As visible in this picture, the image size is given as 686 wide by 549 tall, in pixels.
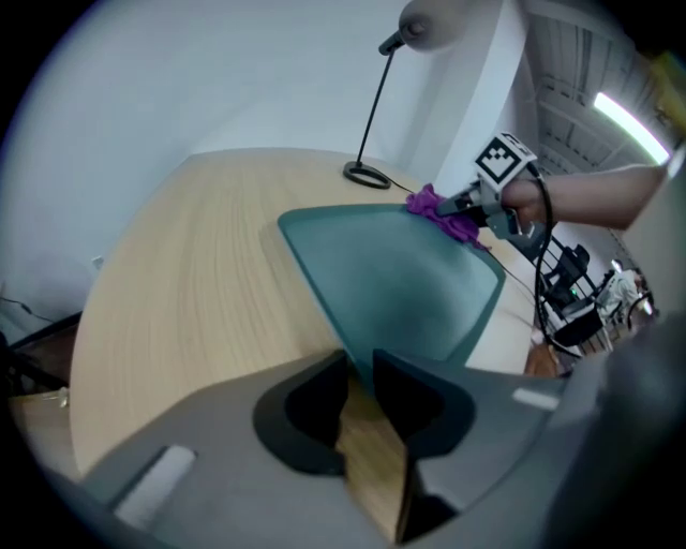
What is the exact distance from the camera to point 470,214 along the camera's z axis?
0.26m

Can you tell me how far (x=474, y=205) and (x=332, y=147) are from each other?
73.5 cm

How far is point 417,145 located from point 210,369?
1280 mm

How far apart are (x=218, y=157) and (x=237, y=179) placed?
30.3 cm

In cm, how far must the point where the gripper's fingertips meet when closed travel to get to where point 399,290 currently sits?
8.4

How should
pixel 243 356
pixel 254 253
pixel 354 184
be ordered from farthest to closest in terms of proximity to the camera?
pixel 354 184
pixel 254 253
pixel 243 356

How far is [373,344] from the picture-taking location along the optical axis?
0.13 m

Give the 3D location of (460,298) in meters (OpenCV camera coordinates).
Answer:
(0.150, 0.033, 0.181)

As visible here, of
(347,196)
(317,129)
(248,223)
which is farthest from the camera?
(317,129)

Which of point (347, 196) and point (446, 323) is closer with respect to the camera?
point (446, 323)

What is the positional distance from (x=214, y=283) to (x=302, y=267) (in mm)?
85

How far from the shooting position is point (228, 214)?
19.3 cm

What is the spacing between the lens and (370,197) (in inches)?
12.87

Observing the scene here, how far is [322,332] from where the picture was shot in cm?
12.1

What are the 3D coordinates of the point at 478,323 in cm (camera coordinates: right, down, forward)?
(16.5, 6.1, 15.9)

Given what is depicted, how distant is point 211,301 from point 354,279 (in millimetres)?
133

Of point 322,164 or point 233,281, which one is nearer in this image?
point 233,281

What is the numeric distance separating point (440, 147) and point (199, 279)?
1180 millimetres

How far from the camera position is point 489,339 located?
0.15 metres

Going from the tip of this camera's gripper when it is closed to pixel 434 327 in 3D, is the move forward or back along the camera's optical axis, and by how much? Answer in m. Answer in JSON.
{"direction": "forward", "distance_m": 0.036}

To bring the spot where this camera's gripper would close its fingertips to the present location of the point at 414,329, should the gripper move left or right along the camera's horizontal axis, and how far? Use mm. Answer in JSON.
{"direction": "right", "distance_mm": 60}

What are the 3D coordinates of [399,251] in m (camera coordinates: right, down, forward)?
(0.076, -0.030, 0.213)

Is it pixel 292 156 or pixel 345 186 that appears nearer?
pixel 345 186

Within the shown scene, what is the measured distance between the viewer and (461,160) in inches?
30.01

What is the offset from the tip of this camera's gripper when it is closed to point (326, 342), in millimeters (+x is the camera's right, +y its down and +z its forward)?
(-21, -1, 6)

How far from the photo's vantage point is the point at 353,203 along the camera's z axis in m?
0.29

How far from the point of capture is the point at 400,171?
2.199 feet
